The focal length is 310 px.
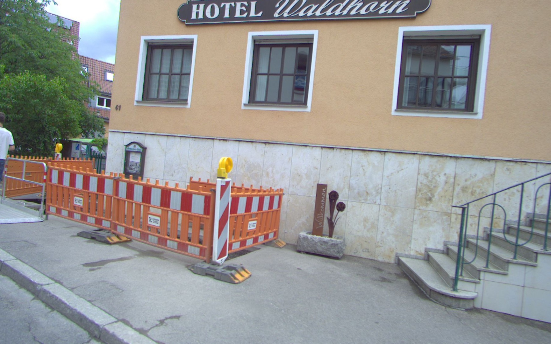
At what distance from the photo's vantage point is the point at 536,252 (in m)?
3.94

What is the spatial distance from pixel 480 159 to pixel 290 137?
138 inches

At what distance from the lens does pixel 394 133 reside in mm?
5957

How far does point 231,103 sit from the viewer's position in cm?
693

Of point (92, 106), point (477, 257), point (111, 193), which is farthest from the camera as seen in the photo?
point (92, 106)

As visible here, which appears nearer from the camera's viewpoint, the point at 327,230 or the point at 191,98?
the point at 327,230

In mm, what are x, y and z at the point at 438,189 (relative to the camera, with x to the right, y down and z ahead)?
(2992, 306, 5735)

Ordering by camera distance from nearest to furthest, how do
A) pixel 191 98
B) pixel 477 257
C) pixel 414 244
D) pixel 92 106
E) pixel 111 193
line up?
1. pixel 477 257
2. pixel 111 193
3. pixel 414 244
4. pixel 191 98
5. pixel 92 106

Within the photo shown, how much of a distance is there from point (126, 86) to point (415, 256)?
7.37 m

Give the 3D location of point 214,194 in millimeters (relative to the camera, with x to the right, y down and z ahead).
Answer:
(-1307, 476, 6756)

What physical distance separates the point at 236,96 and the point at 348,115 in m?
2.44

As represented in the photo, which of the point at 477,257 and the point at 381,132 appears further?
the point at 381,132

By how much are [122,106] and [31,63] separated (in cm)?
1266

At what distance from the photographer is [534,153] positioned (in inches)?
210

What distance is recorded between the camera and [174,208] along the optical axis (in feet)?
14.9

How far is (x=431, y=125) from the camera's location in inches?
228

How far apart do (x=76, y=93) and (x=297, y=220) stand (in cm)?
1471

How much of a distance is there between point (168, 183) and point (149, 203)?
2612 mm

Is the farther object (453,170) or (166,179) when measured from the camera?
(166,179)

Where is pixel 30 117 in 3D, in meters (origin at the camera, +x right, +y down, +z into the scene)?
(-9.19, -1.95, 11.97)

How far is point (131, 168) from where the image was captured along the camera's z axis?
297 inches

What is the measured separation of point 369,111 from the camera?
6.10 m

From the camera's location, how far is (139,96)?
25.2 feet
